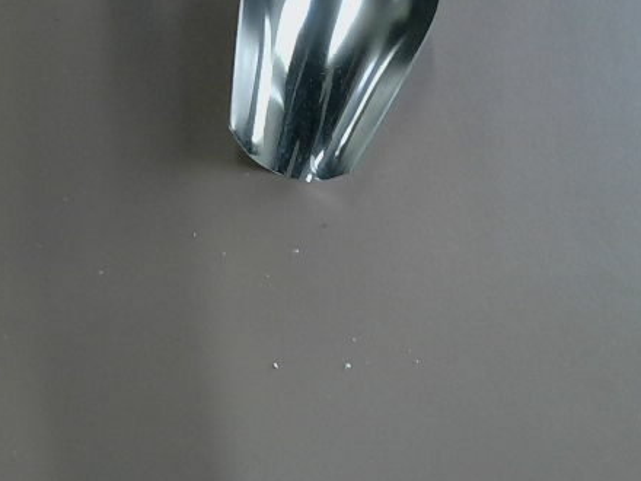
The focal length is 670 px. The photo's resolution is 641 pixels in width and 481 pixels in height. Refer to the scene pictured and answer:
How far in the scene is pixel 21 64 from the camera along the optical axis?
361 millimetres

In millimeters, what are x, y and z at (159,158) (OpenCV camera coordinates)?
(-87, -45, 364)

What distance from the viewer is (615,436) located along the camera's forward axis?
1.227 ft

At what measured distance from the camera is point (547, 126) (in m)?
0.369

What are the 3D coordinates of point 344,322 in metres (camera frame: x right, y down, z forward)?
(0.013, 0.045, 0.369)

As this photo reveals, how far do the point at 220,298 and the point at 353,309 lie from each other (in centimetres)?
7.2

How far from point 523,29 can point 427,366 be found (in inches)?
7.57

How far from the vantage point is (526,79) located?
36.8 cm

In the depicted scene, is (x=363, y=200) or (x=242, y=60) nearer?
(x=242, y=60)

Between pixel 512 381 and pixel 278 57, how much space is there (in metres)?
0.214

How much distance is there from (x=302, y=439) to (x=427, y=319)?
0.094 metres

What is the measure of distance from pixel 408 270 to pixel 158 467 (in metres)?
0.172

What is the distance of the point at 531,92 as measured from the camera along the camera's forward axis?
36.8cm

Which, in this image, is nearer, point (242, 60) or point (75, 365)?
point (242, 60)

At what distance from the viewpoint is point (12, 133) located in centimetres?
36.1

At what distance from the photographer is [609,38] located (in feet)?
1.209

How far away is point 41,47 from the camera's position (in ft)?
1.183

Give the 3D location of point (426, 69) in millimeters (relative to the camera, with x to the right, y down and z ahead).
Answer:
(58, -94, 367)

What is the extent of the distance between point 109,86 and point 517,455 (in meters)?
0.299

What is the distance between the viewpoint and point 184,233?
14.38 inches
